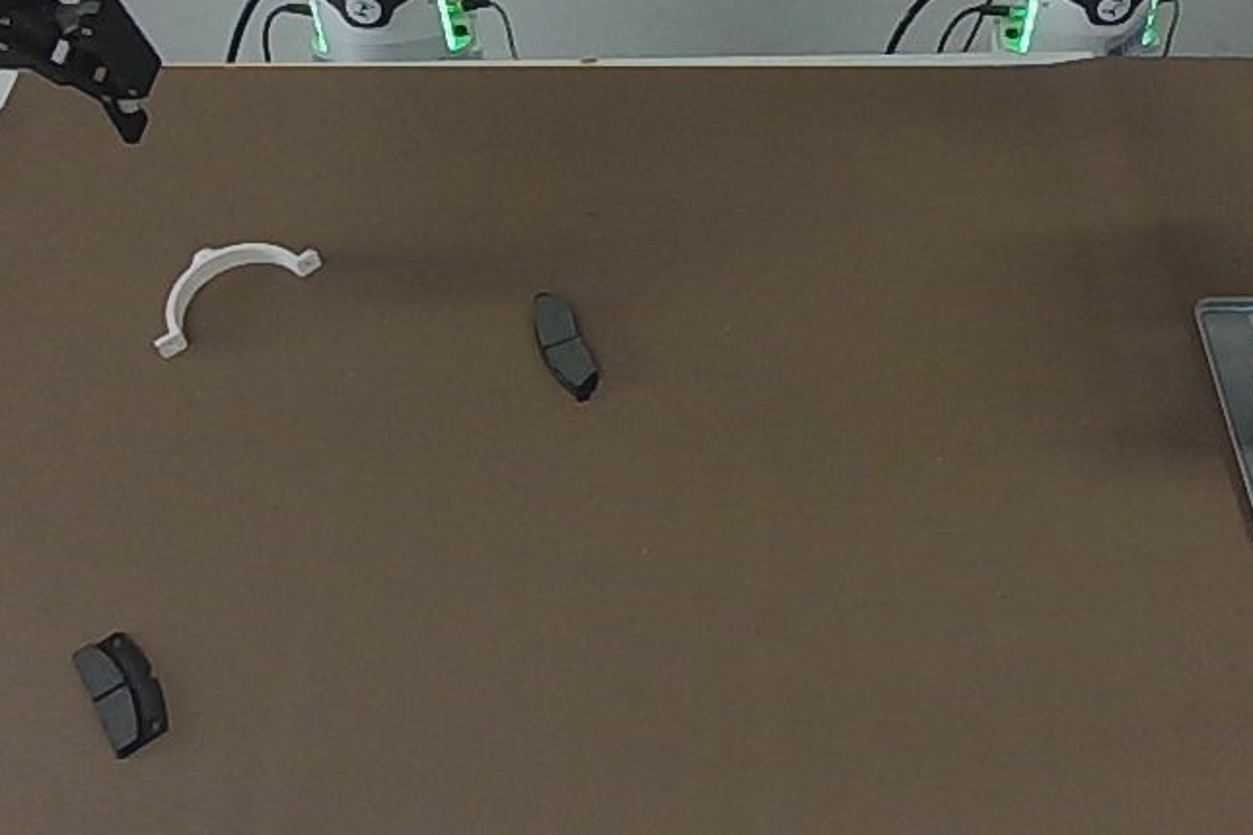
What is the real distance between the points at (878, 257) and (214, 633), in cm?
62.7
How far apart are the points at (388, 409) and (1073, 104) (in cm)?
72.9
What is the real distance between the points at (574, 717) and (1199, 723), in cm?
44.8
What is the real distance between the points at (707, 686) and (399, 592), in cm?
24.4
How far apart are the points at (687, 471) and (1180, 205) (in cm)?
54.0
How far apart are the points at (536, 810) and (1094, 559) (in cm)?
45.4
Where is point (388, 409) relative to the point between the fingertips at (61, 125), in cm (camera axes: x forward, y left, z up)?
27.4, -11.5, -19.9
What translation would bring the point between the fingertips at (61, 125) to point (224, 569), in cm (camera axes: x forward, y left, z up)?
18.8, -1.6, -31.2
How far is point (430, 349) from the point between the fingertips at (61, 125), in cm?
37.4
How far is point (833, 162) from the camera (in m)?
1.171
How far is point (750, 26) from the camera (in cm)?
203.9
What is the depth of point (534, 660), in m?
0.877
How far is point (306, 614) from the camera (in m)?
0.894
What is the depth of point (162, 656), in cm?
87.1
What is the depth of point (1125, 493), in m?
0.965
